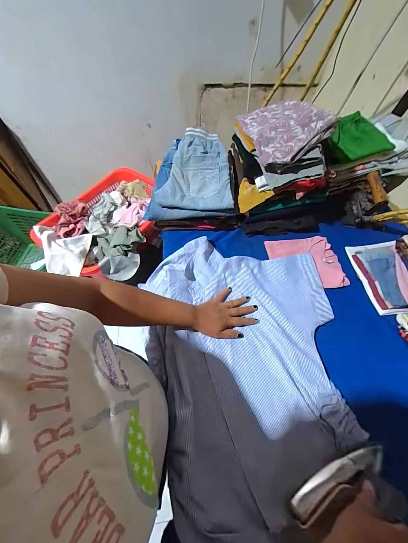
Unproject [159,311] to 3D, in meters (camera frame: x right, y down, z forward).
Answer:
(-0.088, 0.080, 0.418)

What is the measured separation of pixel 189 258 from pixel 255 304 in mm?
216

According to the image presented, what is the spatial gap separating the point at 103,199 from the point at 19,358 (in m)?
1.24

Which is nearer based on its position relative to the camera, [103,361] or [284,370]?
[103,361]

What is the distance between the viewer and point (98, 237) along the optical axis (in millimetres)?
1093

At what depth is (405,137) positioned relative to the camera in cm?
68.5

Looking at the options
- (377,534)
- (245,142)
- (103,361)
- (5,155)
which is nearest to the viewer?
(103,361)

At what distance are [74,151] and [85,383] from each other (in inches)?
63.25

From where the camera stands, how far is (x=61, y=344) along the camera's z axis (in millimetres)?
198

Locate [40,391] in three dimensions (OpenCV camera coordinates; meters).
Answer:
(-0.127, 0.094, 0.164)

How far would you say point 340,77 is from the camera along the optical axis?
0.62 m

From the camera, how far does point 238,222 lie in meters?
0.65

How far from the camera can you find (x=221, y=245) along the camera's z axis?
25.00 inches

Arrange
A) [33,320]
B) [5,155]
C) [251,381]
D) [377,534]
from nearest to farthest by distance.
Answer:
[33,320], [377,534], [251,381], [5,155]

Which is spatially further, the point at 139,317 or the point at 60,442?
the point at 139,317

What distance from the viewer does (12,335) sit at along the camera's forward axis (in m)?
0.17

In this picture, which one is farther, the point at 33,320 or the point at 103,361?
the point at 103,361

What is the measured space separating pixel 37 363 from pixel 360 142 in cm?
91.9

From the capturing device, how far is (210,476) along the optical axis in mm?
353

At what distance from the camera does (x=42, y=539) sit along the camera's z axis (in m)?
0.12

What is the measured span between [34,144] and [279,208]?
5.148 feet

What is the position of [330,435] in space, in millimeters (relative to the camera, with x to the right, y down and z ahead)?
(236, 306, 390)

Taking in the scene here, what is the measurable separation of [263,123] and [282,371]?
650 mm
